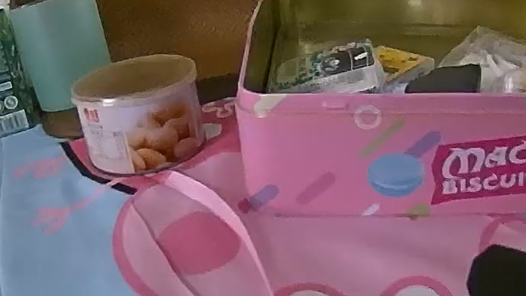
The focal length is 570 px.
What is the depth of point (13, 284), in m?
0.288
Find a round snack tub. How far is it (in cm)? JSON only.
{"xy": [138, 108], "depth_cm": 34.8}
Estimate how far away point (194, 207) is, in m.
0.314
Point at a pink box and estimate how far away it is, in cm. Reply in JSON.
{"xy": [317, 154], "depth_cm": 27.8}
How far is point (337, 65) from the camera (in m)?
0.368
